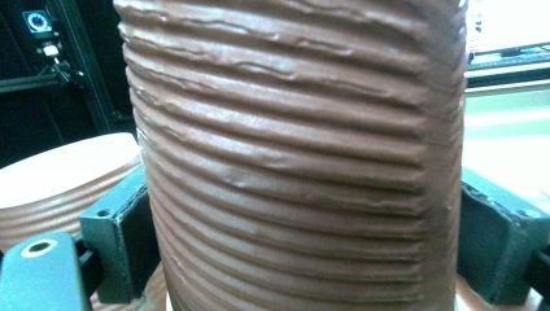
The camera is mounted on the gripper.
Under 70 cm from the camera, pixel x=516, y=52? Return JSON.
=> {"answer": false}
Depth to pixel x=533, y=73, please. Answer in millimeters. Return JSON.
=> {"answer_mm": 969}
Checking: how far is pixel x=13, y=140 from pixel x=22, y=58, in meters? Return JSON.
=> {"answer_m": 0.314}
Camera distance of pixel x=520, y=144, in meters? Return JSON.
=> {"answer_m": 1.314}
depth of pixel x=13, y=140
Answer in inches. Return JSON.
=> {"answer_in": 39.5}
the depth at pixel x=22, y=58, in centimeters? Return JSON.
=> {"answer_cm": 105.4}
